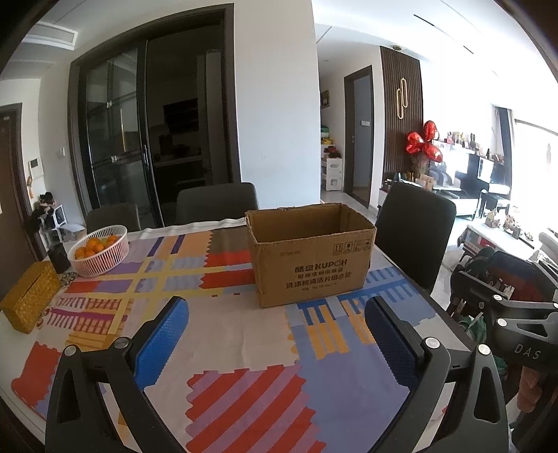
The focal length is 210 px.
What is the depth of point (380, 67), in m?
1.77
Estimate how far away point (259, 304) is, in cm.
42.2
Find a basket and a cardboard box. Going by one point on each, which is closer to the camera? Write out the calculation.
Basket: at (99, 260), depth ~ 48.5 cm
Cardboard box: at (307, 252), depth ~ 36.2 cm
Compare the depths: 36.2 < 48.5
Answer: cardboard box
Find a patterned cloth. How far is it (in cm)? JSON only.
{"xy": [301, 376], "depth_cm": 27.5}
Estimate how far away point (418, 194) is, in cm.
75.9
